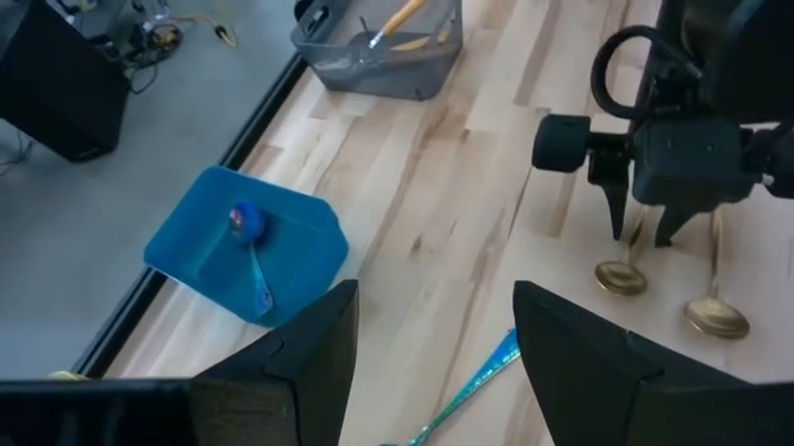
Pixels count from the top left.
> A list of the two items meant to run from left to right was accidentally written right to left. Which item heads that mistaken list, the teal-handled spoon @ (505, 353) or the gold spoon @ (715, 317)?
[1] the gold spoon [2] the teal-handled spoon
1
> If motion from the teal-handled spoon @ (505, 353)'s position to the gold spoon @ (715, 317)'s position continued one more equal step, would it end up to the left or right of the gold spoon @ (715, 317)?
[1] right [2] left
1
